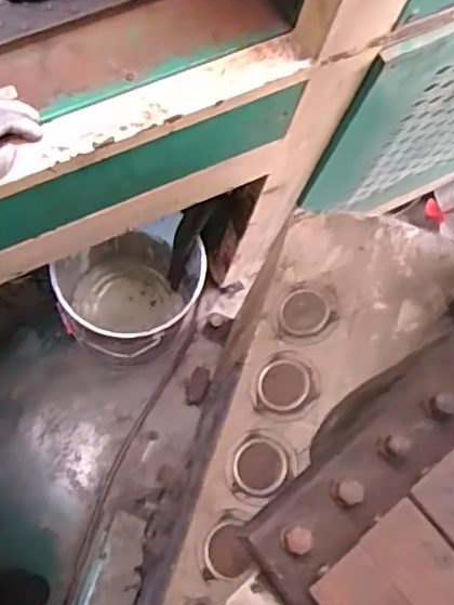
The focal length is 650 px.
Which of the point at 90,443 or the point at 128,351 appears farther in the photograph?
the point at 90,443

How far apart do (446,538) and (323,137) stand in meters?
0.599

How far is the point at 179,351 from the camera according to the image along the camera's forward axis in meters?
1.560

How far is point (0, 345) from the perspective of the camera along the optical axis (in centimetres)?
154.1

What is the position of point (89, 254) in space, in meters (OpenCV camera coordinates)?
(-0.335, -0.117, 1.530)

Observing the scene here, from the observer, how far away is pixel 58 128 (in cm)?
65.4

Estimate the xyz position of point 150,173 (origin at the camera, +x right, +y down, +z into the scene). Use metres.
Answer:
(-0.094, -0.159, 0.776)

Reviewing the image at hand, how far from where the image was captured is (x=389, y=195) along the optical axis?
1.450 m

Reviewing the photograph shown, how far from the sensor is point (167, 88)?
68.8 centimetres

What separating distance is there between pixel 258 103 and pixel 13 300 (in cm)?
98.3

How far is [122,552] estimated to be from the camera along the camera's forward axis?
1.299m

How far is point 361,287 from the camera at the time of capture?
33.83 inches

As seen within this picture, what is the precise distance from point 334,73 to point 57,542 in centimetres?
112.9

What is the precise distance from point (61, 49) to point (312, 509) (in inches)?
21.01

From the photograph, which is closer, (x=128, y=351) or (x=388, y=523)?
(x=388, y=523)

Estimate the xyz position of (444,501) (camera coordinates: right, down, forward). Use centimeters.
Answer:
(14.7, 13.5, 47.2)

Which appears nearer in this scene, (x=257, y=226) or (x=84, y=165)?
(x=84, y=165)

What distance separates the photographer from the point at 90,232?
0.831 meters

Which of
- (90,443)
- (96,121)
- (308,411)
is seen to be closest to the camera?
(96,121)

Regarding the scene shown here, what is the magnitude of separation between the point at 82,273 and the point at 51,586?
0.689 m

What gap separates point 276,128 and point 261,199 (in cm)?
25.1

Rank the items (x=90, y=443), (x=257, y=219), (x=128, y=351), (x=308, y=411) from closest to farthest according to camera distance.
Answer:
(x=308, y=411)
(x=257, y=219)
(x=128, y=351)
(x=90, y=443)

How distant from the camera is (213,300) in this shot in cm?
160.9
